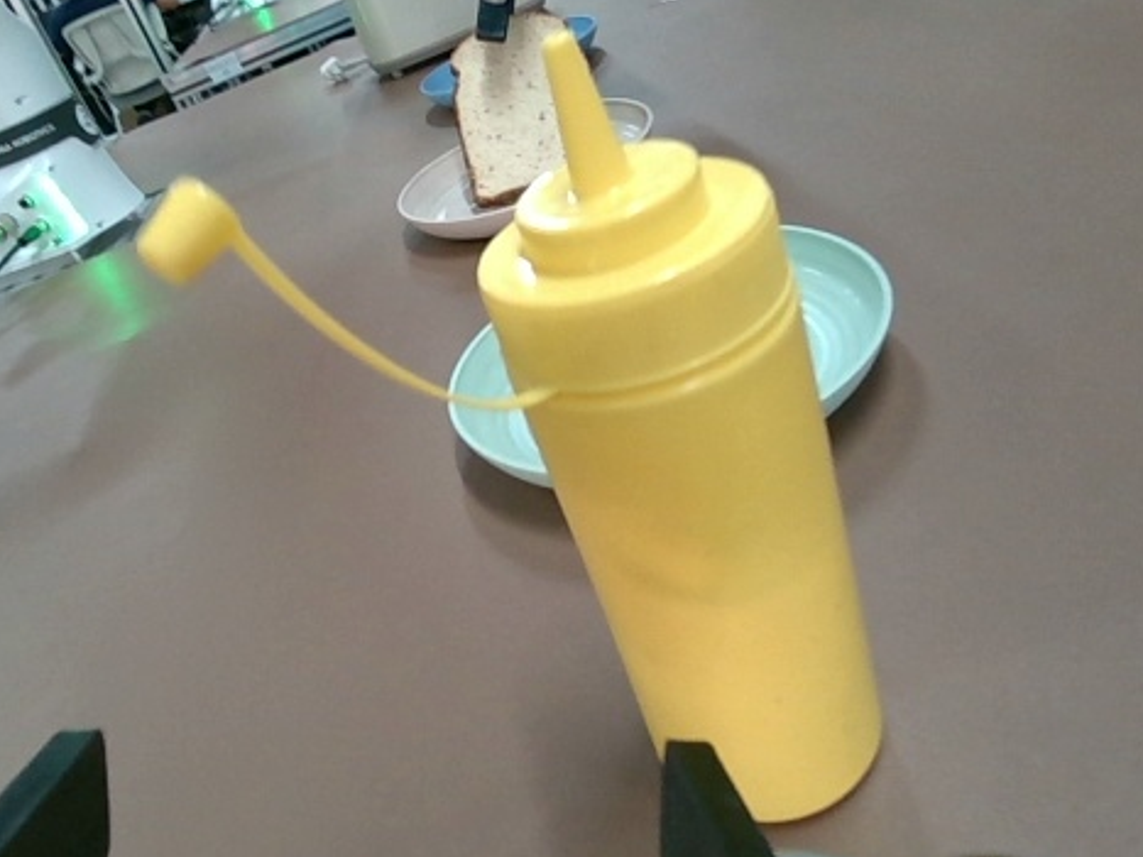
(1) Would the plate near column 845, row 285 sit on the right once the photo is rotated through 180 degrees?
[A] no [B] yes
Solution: [A] no
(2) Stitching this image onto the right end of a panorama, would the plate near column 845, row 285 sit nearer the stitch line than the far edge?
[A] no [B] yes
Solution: [A] no
